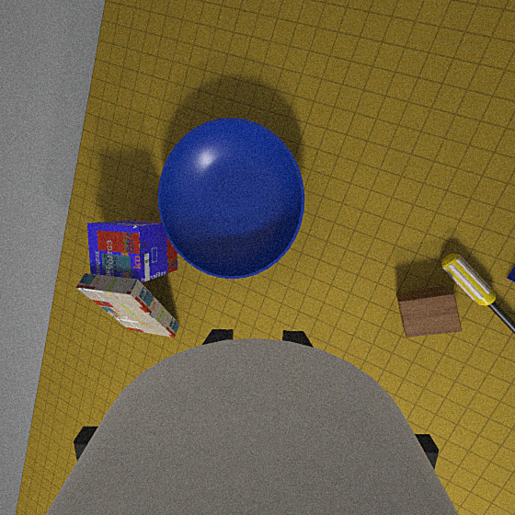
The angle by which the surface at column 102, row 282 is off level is 45°.
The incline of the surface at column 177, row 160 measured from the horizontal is 63°.
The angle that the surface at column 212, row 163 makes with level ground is 31°.
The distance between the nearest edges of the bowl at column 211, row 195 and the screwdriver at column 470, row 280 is 14.4 centimetres.
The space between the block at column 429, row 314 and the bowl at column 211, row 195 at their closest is 11.9 centimetres.
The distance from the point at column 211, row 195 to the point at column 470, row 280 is 28.8 centimetres.
